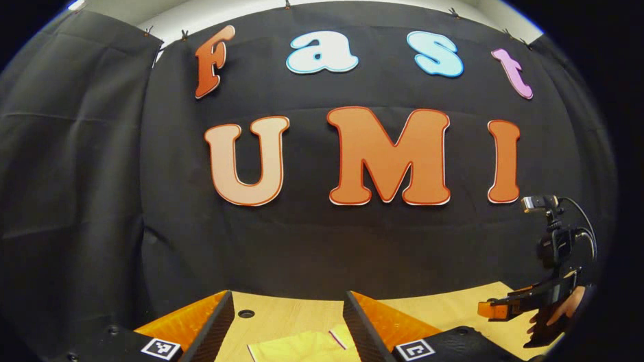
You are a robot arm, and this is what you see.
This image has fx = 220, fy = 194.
**Estimate the camera's range to the point at [155, 308]. (in centimeters)**
52.4 centimeters

**In this photo, does the point at [338, 227] lie less than 100 centimeters from the point the shot was taken from? Reply YES or NO.**
YES

**Can you tell how far the point at [297, 206] is from the camera in centimeters?**
67.3 centimeters

**Let me know the depth of the point at [254, 184]. (in centimeters)**
69.4 centimeters

